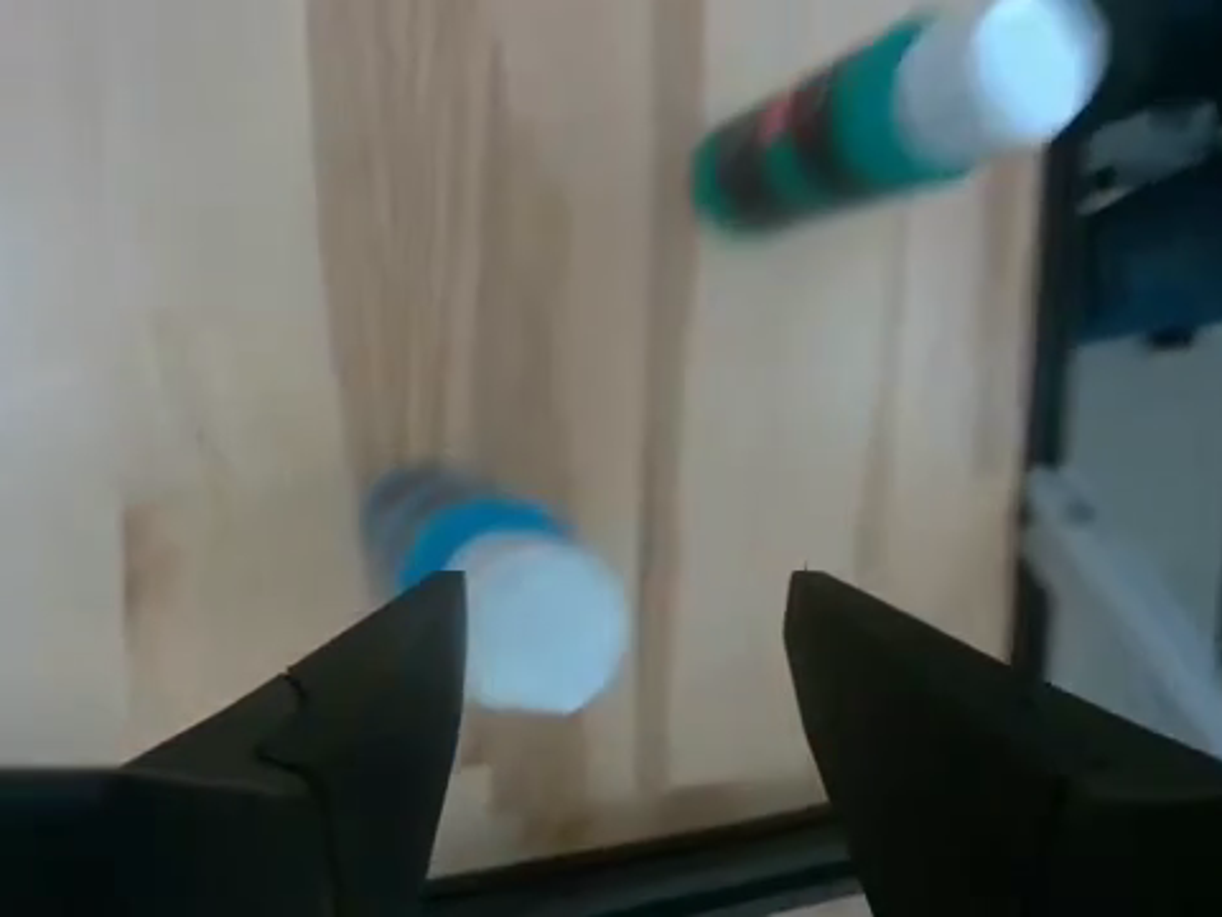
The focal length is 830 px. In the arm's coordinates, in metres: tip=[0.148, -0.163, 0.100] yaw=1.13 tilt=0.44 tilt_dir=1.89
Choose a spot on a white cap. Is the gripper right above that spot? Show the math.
White cap: pixel (548, 610)
Spot straight below the gripper: (573, 573)
Error right in the image ≈ -0.004 m
Error up in the image ≈ -0.005 m
Image right, in the arm's axes = (cos(yaw), sin(yaw)) = (cos(1.13), sin(1.13)) = (0.427, 0.904)
Image up, in the arm's axes = (-sin(yaw), cos(yaw)) = (-0.904, 0.427)
Move = error right × image right + error up × image up = -0.004 × (0.427, 0.904) + (-0.005) × (-0.904, 0.427) = (0.003, -0.006) m
Target = tip + move = (0.148, -0.163) + (0.003, -0.006) = (0.151, -0.169) m
Distance to move = √(0.003² + (-0.006)²) = 0.007 m
Lined up (within 0.02 m)? 0.007 < 0.02, so yes
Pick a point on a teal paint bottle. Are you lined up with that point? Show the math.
Teal paint bottle: pixel (966, 85)
Spot straight below the gripper: (573, 573)
Error right in the image ≈ 0.073 m
Error up in the image ≈ 0.086 m
Image right, in the arm's axes = (cos(yaw), sin(yaw)) = (cos(1.13), sin(1.13)) = (0.427, 0.904)
Image up, in the arm's axes = (-sin(yaw), cos(yaw)) = (-0.904, 0.427)
Move = error right × image right + error up × image up = 0.073 × (0.427, 0.904) + 0.086 × (-0.904, 0.427) = (-0.047, 0.103) m
Target = tip + move = (0.148, -0.163) + (-0.047, 0.103) = (0.101, -0.060) m
Distance to move = √((-0.047)² + 0.103²) = 0.113 m
Lined up (within 0.02 m)? 0.113 ≥ 0.02, so no
